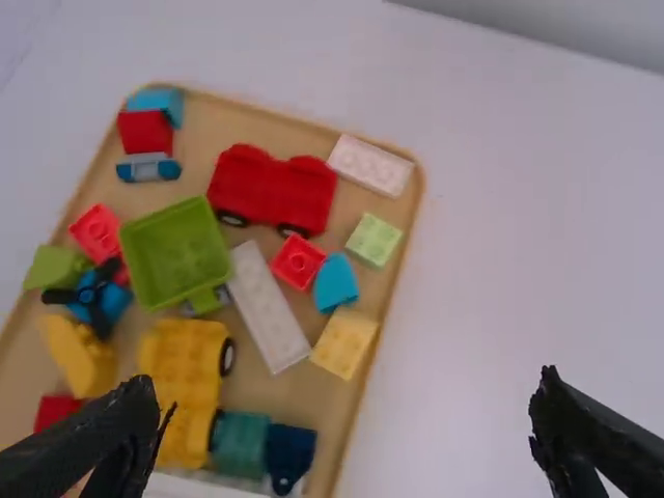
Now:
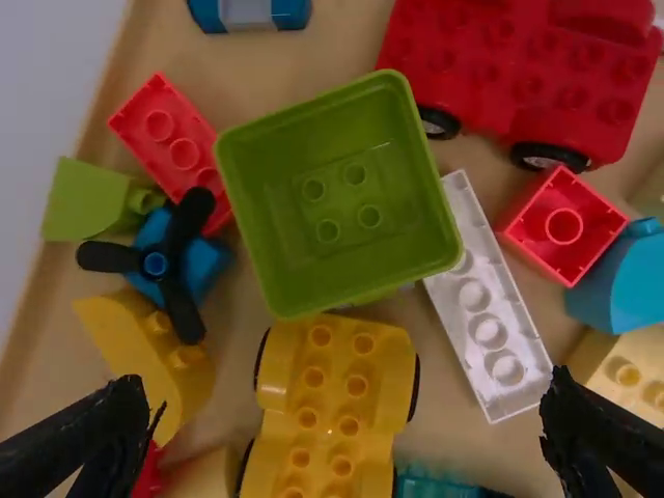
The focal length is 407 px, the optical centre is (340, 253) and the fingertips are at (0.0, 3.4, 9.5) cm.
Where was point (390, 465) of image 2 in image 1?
[214, 403]
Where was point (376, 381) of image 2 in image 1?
[203, 351]
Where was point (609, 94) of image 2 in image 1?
[312, 199]
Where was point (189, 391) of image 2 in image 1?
[102, 369]
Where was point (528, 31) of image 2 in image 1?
[273, 175]
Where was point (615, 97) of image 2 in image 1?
[315, 199]
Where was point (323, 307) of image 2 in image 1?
[165, 301]
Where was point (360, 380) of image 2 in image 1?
[195, 352]
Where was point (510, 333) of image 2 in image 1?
[282, 322]
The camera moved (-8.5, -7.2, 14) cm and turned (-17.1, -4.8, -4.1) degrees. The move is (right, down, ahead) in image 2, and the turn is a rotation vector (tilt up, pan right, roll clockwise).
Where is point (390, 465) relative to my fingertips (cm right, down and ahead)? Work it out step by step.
Same point in image 1: (214, 403)
Lens distortion: small
Corrected for the turn = (214, 403) rotated by (17.1, 4.8, 4.1) degrees = (251, 266)
Parallax in y = 266 − 465 = -199 px
Pixels from centre = 266 − 253 = 13 px
Depth = (focal length × move down − pixels from centre × move ahead) / parallax = (407 × (-7.2) − 13 × 14) / (-199) = (-2930.4 − 182) / (-199) = -3112.4 / (-199) = 15.6 cm
Right of the camera = (x − centre x) × depth / focal length = (390 − 340) × 15.6 / 407 = 1.9 cm
Down from the camera = (y − centre y) × depth / focal length = (465 − 253) × 15.6 / 407 = 8.1 cm
From the fingertips = (right, down, depth) − fingertips = (1.9, 8.1, 15.6) − (0.0, 3.4, 9.5) = (1.9, 4.7, 6.1) cm
Would the fingertips close on that exact spot? no
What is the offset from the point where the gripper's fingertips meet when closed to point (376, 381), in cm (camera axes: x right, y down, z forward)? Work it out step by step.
Same point in image 1: (203, 351)
Lens distortion: small
Corrected for the turn = (203, 351) rotated by (17.1, 4.8, 4.1) degrees = (241, 219)
Parallax in y = 219 − 381 = -162 px
Pixels from centre = 219 − 253 = -34 px
Depth = (focal length × move down − pixels from centre × move ahead) / parallax = (407 × (-7.2) − (-34) × 14) / (-162) = (-2930.4 − (-476)) / (-162) = -2454.4 / (-162) = 15.2 cm
Right of the camera = (x − centre x) × depth / focal length = (376 − 340) × 15.2 / 407 = 1.3 cm
Down from the camera = (y − centre y) × depth / focal length = (381 − 253) × 15.2 / 407 = 4.8 cm
From the fingertips = (right, down, depth) − fingertips = (1.3, 4.8, 15.2) − (0.0, 3.4, 9.5) = (1.3, 1.4, 5.7) cm
Would the fingertips close on that exact spot? no
